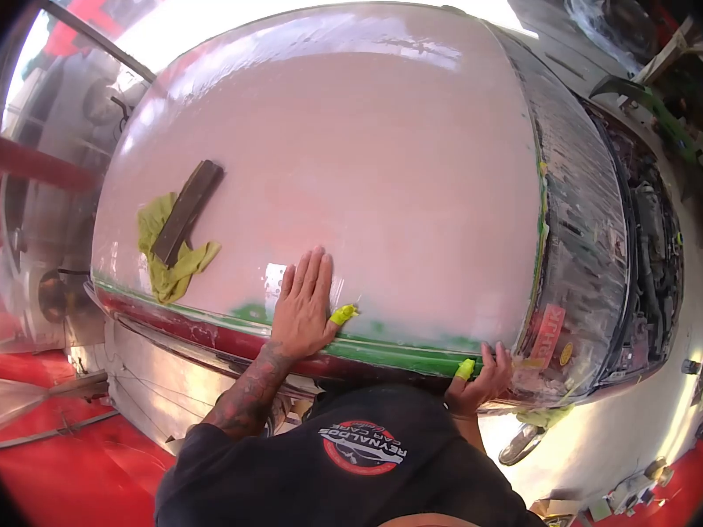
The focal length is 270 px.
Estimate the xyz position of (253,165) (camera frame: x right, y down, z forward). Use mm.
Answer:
(-188, -187, 470)

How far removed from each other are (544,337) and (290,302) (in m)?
0.509

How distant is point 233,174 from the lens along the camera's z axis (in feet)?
1.563

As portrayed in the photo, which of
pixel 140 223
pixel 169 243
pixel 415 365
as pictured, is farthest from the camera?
pixel 140 223

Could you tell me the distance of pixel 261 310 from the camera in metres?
0.450

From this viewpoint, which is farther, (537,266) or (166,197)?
(166,197)

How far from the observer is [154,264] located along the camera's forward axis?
0.476 m

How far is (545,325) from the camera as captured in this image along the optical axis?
0.445 m

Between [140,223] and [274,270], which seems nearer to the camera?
[274,270]

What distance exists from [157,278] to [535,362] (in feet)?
2.718

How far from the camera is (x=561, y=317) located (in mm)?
464

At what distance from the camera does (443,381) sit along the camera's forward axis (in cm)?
41.4

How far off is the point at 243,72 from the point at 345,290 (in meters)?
0.597

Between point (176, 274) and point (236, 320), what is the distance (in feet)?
0.550

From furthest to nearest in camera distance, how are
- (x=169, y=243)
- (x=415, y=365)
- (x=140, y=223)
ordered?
(x=140, y=223) > (x=169, y=243) > (x=415, y=365)

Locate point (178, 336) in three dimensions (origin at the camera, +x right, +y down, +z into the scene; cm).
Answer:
(-40.0, 16.5, 51.8)

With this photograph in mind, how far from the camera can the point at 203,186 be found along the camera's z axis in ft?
1.551

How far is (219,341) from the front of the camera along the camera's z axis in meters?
0.479

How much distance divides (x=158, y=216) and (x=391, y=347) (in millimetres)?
569

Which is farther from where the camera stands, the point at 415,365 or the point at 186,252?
the point at 186,252

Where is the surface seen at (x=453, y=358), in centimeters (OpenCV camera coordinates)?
(17.5, 16.3, 42.3)

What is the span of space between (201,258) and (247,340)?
18.1 cm

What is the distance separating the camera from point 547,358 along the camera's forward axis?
0.467 metres
